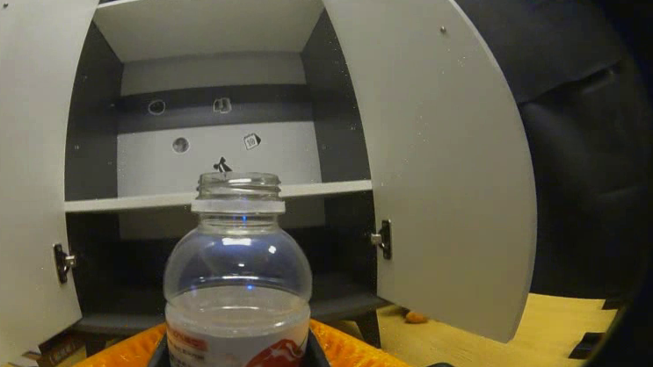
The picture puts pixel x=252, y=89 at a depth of 61.8 centimeters.
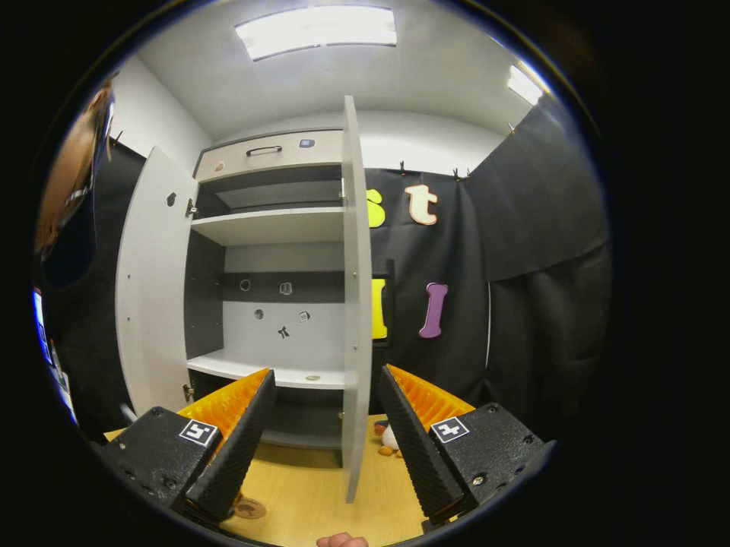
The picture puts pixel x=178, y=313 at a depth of 44.0 centimeters.
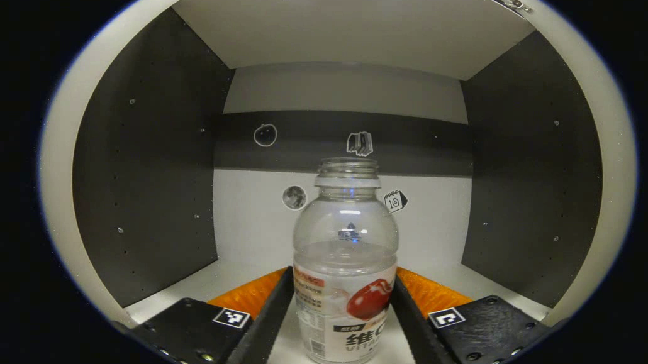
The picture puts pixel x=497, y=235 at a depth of 20.5 centimeters.
